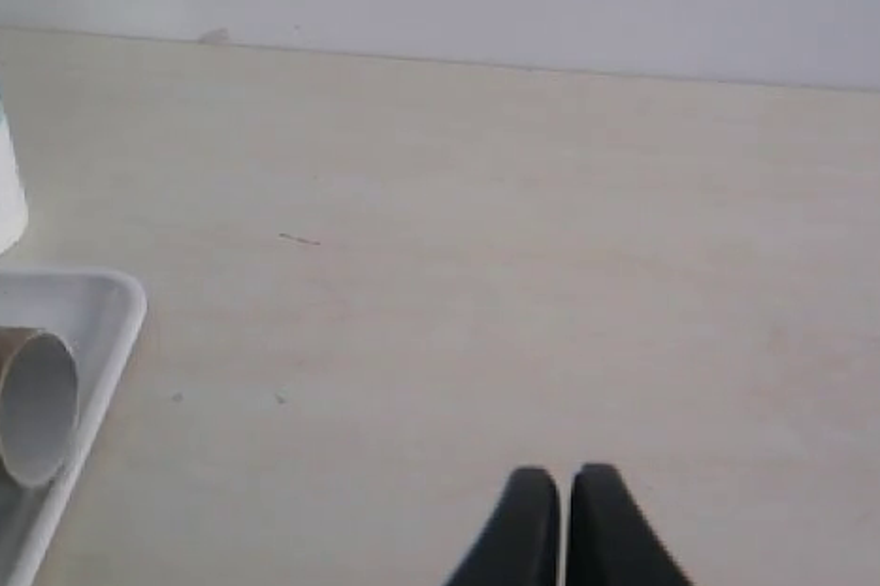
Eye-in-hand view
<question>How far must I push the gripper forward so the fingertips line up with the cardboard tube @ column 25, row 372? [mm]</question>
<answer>172 millimeters</answer>
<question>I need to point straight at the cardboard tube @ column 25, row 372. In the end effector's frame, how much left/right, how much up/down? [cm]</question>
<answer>left: 17.3 centimeters; down: 5.8 centimeters</answer>
